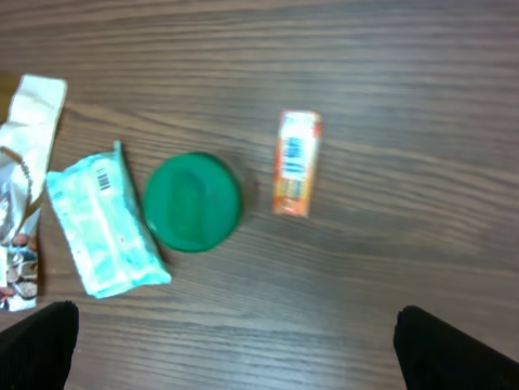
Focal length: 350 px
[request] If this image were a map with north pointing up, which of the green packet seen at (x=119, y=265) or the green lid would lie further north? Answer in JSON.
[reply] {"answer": "the green lid"}
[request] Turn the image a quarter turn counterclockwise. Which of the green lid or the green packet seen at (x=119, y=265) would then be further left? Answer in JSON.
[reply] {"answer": "the green lid"}
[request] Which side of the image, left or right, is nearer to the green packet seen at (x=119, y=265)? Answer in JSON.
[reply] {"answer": "left"}
